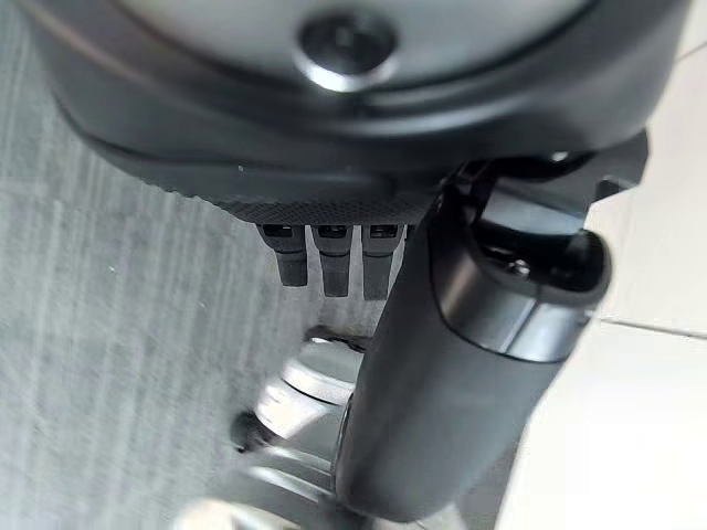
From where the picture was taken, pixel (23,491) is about 52.2 cm away.
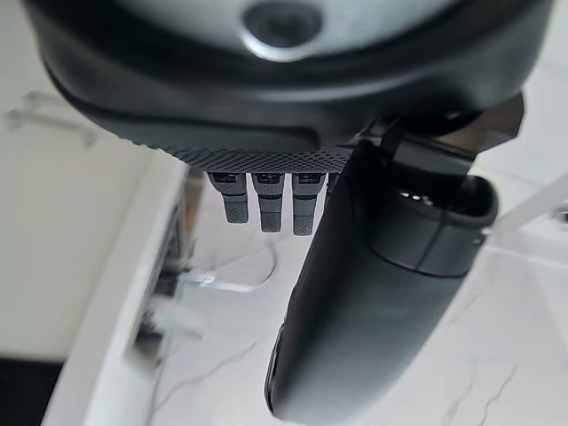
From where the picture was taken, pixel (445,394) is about 75.0 cm away.
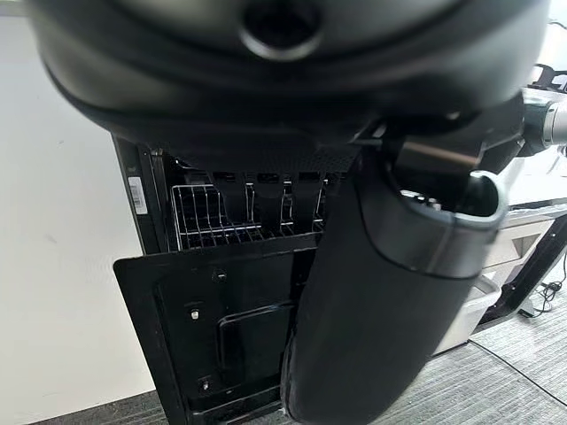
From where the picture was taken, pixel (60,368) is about 52.5 cm away.
